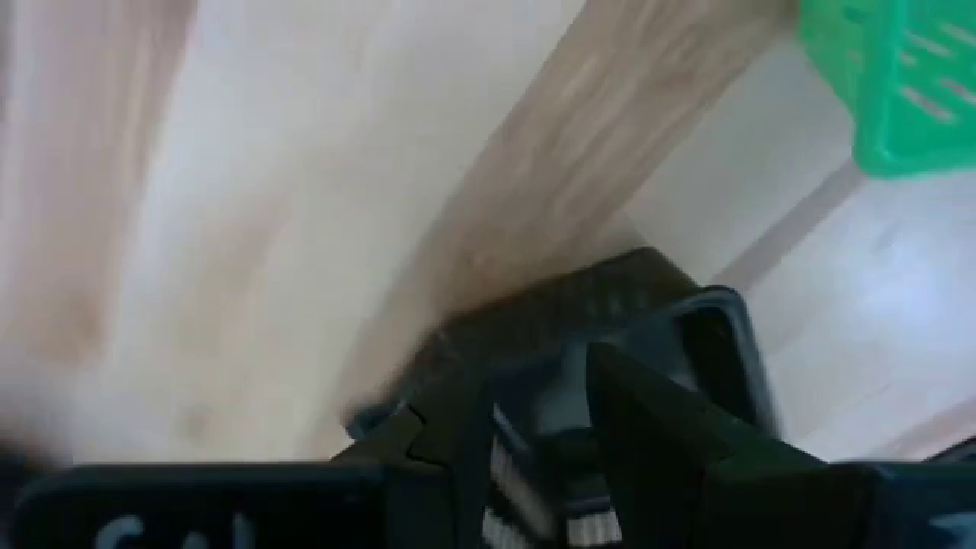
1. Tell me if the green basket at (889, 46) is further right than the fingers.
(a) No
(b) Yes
(b) Yes
